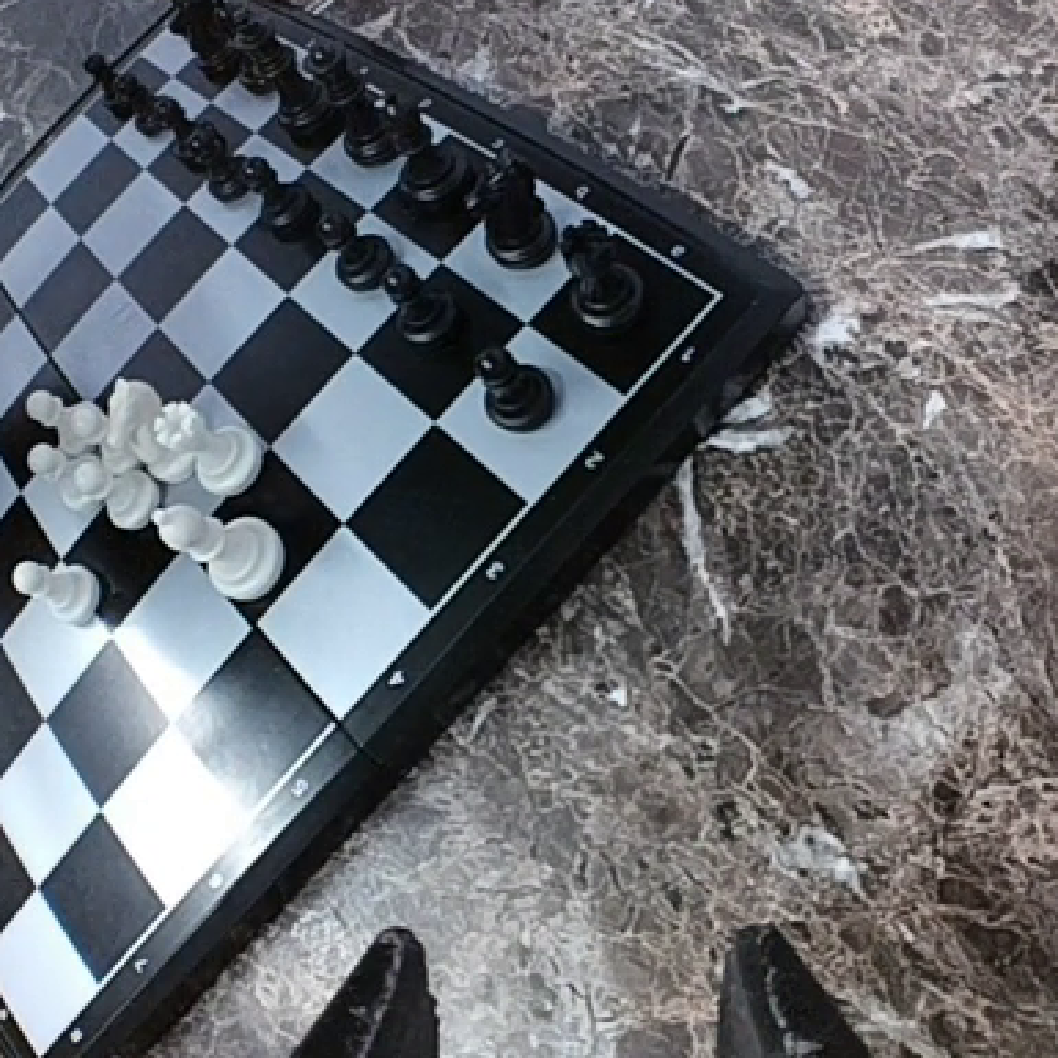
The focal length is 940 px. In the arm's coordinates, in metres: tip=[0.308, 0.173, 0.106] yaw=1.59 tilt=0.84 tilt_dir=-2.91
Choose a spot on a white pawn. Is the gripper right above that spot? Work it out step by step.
White pawn: at (243, 553)
Where the gripper would land: (687, 910)
Error right in the picture ≈ -0.097 m
Error up in the picture ≈ 0.077 m
Picture right, in the arm's axes = (cos(yaw), sin(yaw)) = (cos(1.59), sin(1.59)) = (-0.019, 1.000)
Picture up, in the arm's axes = (-sin(yaw), cos(yaw)) = (-1.000, -0.019)
Move = error right × picture right + error up × picture up = -0.097 × (-0.019, 1.000) + 0.077 × (-1.000, -0.019) = (-0.075, -0.098) m
Goal = tip + move = (0.308, 0.173) + (-0.075, -0.098) = (0.233, 0.075) m
Distance to move = √((-0.075)² + (-0.098)²) = 0.123 m
Lined up (within 0.02 m)? 0.123 ≥ 0.02, so no
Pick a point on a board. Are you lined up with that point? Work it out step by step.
Board: at (114, 792)
Where the gripper would land: (687, 910)
Error right in the picture ≈ -0.137 m
Error up in the picture ≈ 0.021 m
Picture right, in the arm's axes = (cos(yaw), sin(yaw)) = (cos(1.59), sin(1.59)) = (-0.019, 1.000)
Picture up, in the arm's axes = (-sin(yaw), cos(yaw)) = (-1.000, -0.019)
Move = error right × picture right + error up × picture up = -0.137 × (-0.019, 1.000) + 0.021 × (-1.000, -0.019) = (-0.018, -0.137) m
Goal = tip + move = (0.308, 0.173) + (-0.018, -0.137) = (0.290, 0.036) m
Distance to move = √((-0.018)² + (-0.137)²) = 0.138 m
Lined up (within 0.02 m)? 0.138 ≥ 0.02, so no
